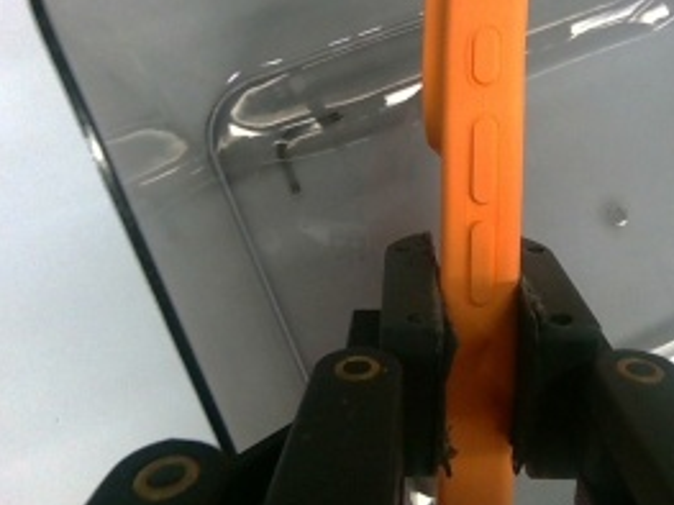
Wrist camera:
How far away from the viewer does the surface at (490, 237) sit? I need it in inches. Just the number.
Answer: 3.3
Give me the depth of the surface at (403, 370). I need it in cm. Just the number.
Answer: 7.7
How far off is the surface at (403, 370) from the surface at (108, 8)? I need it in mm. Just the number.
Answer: 153
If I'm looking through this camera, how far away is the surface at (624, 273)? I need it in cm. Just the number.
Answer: 17.5
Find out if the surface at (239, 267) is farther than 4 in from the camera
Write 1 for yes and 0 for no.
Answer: 1
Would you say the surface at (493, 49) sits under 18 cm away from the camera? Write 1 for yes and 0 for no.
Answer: 1
